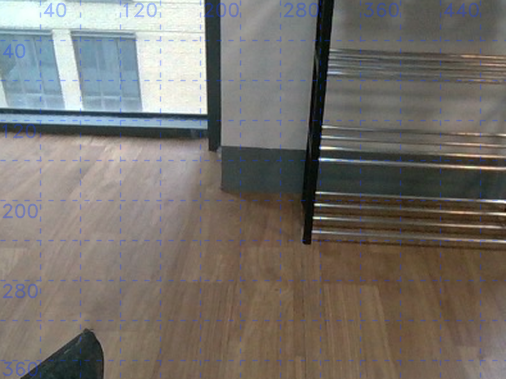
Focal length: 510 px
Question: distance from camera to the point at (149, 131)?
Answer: The camera is 1.56 m from the point at (149, 131).

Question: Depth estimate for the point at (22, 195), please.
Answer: It's 1.25 m away.

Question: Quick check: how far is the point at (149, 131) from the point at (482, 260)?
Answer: Approximately 1.00 m.

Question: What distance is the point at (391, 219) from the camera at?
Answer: It's about 1.13 m away.

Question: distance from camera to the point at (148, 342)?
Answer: Around 0.79 m.

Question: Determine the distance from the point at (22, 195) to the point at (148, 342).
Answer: Straight line: 0.64 m.

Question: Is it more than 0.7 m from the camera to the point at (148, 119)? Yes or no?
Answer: yes

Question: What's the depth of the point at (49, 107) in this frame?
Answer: Maybe 1.59 m.

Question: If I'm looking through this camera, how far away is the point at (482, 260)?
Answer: Looks like 1.01 m.

